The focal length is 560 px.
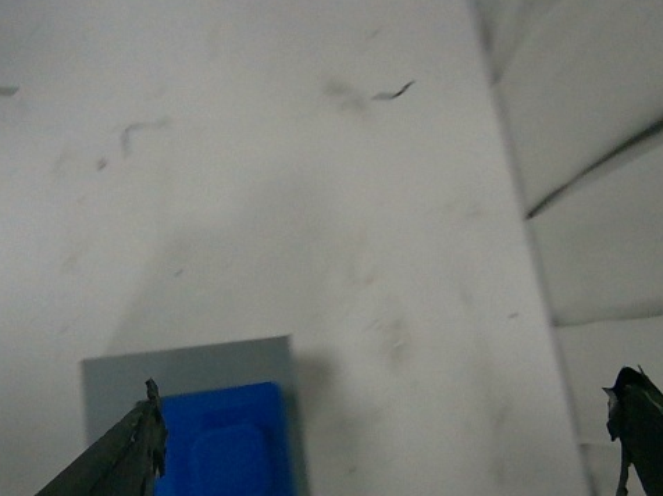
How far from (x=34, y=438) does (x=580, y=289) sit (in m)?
0.32

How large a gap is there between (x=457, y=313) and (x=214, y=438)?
24.0 centimetres

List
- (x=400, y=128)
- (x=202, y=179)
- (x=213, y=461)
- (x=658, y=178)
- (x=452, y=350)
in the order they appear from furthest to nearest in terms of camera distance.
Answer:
(x=400, y=128), (x=452, y=350), (x=202, y=179), (x=658, y=178), (x=213, y=461)

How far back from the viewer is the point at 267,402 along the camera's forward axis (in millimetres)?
179

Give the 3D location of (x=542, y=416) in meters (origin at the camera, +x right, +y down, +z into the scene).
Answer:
(0.143, 0.114, 0.370)

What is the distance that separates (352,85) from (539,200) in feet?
0.50

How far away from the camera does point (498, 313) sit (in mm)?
380

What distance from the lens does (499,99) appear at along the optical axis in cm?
41.5

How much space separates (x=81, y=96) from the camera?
317 millimetres

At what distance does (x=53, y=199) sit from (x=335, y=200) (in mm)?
164

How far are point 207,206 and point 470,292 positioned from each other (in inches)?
7.20

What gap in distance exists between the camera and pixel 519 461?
355mm

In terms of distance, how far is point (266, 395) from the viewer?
0.588ft

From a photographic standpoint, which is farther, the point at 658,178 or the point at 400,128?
the point at 400,128

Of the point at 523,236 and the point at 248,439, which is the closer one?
the point at 248,439

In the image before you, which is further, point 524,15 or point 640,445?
point 524,15

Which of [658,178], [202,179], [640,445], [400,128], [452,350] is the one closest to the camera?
[640,445]

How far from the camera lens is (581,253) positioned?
346 millimetres

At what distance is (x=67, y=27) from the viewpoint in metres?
0.33

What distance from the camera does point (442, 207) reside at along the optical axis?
15.31 inches

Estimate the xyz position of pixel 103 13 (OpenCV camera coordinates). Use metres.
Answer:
(-0.137, -0.141, 0.337)

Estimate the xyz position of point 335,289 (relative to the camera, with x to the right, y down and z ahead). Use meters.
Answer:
(0.002, 0.025, 0.332)

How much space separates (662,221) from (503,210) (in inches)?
5.18
